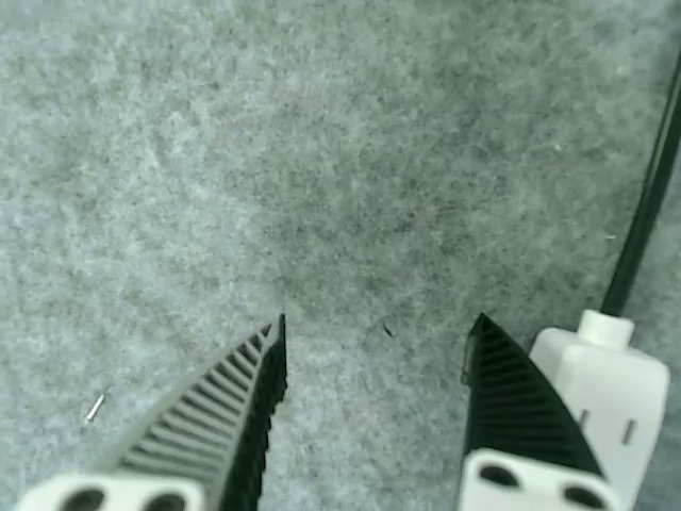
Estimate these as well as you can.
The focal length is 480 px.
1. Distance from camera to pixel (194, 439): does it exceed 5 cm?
Yes
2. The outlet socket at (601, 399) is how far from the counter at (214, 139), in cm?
~10.2 cm
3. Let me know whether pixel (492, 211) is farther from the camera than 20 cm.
No
